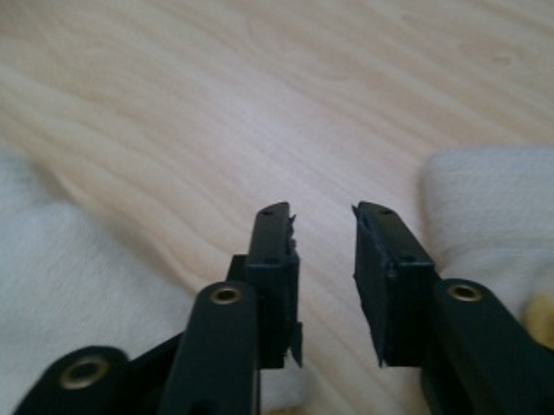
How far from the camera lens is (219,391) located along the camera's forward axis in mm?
51

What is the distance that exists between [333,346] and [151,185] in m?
0.109

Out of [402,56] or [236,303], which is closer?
[236,303]

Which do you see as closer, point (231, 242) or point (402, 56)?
point (231, 242)

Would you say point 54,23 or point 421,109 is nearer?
point 421,109

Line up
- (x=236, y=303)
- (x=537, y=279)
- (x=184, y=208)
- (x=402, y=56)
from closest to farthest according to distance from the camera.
(x=236, y=303) < (x=537, y=279) < (x=184, y=208) < (x=402, y=56)

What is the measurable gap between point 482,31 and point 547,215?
0.124m

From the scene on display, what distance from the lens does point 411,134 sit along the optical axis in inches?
7.11

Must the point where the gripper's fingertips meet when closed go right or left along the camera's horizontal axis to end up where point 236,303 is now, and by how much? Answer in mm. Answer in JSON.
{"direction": "left", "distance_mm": 21}

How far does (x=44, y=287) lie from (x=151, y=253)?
0.042 m

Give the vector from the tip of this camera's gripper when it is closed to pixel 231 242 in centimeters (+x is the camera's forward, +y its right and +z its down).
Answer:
(5.0, -3.3, 0.9)

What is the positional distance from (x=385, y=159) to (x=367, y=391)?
100 millimetres

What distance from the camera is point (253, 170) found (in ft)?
0.586

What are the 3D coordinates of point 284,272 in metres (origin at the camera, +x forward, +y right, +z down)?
(0.076, 0.002, 0.013)

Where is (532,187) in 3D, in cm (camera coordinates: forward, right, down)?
(14.8, 10.4, -0.8)

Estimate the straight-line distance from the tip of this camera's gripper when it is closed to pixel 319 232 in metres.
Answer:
0.049

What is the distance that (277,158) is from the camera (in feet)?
0.594

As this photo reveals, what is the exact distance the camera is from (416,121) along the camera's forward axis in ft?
0.603

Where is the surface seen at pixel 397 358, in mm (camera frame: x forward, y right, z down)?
(75, 24, 31)

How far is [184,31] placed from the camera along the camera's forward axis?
9.12 inches

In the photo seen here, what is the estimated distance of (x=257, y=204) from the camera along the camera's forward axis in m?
0.170

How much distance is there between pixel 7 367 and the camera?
14.2 centimetres

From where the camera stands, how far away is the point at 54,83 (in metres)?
0.220

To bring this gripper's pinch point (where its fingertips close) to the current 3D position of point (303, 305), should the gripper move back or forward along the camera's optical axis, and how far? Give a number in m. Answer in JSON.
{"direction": "forward", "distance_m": 0.035}

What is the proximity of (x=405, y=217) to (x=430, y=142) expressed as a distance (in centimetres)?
4.3

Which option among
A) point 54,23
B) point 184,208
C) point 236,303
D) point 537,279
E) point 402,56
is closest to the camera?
point 236,303
